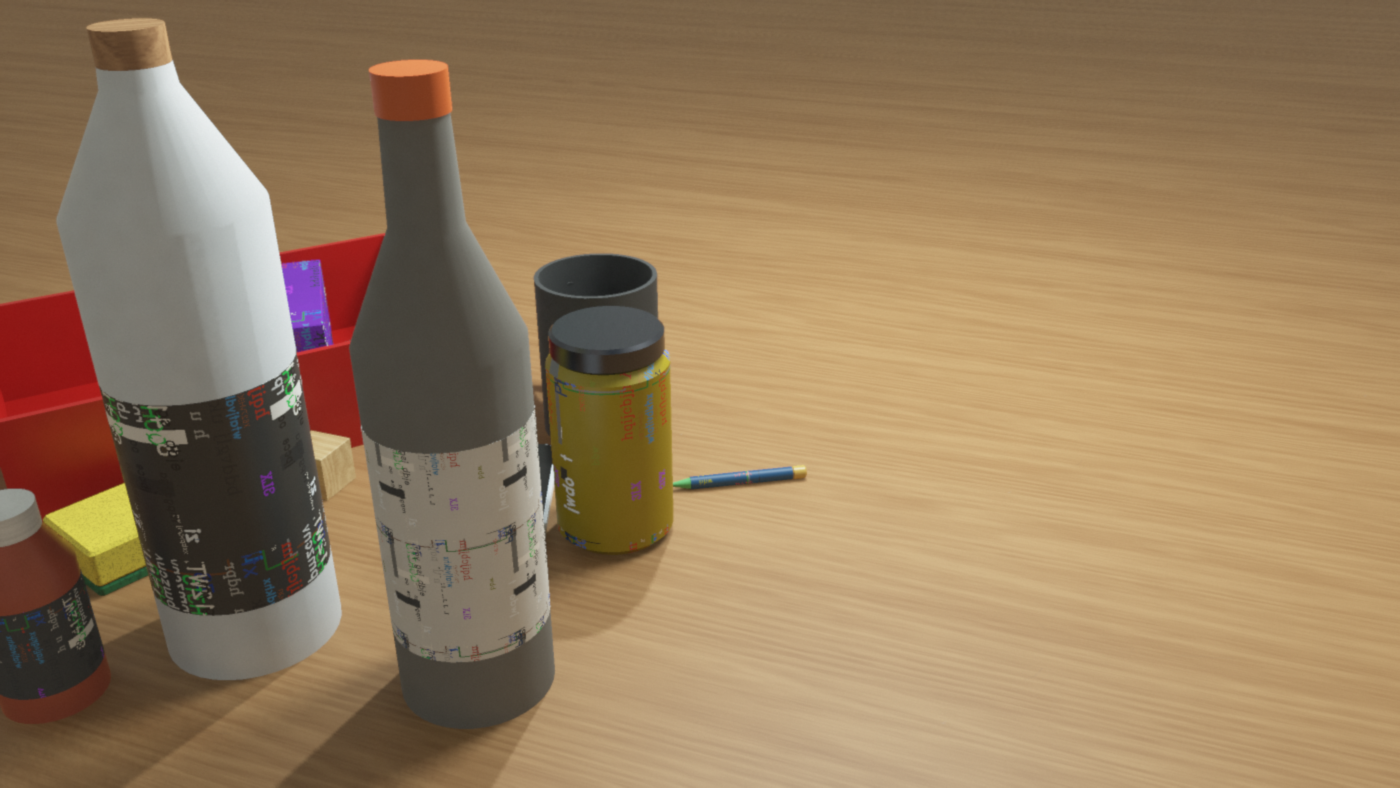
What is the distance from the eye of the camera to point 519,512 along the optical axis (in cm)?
53.6

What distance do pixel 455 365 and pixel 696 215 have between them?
0.781m

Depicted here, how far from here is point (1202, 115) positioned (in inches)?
62.79

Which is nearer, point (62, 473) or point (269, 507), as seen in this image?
point (269, 507)

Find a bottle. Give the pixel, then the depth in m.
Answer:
(449, 431), 0.500 m

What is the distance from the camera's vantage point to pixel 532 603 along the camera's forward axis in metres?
0.563

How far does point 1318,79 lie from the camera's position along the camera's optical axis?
5.833 feet

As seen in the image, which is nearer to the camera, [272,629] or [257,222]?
[257,222]

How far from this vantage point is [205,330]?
1.722 feet

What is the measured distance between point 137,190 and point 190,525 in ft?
0.520

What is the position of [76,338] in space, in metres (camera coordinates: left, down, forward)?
(0.456, -0.041, 0.882)

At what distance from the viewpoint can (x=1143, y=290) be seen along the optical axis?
41.46 inches

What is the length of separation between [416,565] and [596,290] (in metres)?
0.346

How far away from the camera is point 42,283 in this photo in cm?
109.0

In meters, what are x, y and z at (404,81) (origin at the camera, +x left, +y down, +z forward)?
(0.112, -0.118, 0.457)

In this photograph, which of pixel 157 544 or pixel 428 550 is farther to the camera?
pixel 157 544

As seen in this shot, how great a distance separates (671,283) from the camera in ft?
3.534

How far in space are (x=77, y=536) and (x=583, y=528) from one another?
279 millimetres
